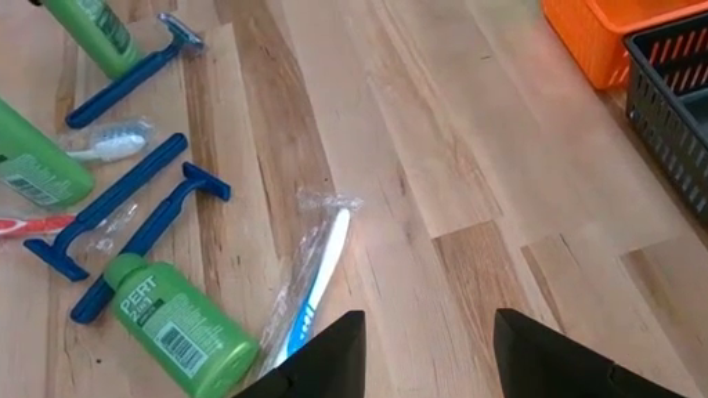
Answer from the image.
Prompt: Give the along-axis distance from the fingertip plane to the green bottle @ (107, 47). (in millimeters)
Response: 270

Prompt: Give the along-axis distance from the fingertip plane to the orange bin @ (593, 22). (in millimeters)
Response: 186

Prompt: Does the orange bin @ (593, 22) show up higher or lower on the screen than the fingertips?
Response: higher

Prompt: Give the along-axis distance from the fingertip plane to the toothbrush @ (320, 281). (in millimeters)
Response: 124

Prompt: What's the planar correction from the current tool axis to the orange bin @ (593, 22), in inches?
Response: right 4.0, up 3.4

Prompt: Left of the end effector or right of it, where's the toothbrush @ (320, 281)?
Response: left

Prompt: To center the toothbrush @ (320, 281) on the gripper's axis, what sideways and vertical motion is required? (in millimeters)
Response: left 51, down 46

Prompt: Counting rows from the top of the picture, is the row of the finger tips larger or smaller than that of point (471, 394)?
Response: smaller

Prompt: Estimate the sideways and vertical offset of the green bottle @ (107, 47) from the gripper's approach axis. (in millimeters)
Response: left 229, up 80

